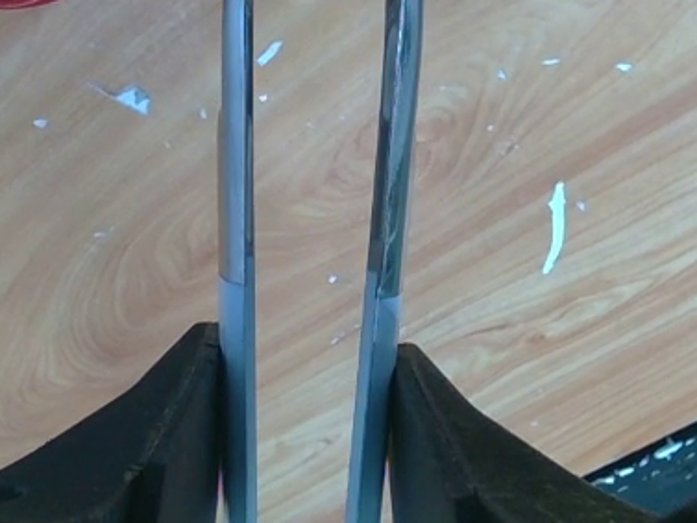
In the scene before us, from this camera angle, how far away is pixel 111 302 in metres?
0.266

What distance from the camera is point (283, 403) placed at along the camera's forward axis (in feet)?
0.967

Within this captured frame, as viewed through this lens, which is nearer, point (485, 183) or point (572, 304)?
point (485, 183)

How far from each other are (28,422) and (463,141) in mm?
189

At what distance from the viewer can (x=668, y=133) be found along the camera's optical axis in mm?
243

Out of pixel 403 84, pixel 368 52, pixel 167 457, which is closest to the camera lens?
pixel 167 457

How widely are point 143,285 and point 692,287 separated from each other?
7.27 inches

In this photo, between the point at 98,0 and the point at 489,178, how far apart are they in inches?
4.91

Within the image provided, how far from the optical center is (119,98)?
22.6 cm

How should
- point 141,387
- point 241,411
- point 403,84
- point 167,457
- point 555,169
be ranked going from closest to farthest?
point 167,457 < point 141,387 < point 241,411 < point 403,84 < point 555,169

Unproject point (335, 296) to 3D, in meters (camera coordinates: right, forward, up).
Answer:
(-0.005, 0.270, -0.012)

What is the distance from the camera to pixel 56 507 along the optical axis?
0.068 m

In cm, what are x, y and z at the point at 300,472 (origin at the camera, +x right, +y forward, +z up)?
(-1.9, 31.6, -8.3)

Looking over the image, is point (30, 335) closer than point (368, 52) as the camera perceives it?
No

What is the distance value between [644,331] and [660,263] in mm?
29

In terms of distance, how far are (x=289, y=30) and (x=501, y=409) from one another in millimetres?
163

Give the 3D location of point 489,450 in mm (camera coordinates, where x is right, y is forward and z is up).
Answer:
(16, 92, -21)

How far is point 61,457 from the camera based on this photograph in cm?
8.5

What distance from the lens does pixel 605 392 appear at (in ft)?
0.984

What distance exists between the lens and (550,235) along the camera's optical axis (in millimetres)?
260

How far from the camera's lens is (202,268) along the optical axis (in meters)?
0.260

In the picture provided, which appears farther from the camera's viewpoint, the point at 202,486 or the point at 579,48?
the point at 579,48

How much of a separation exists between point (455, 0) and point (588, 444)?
184mm
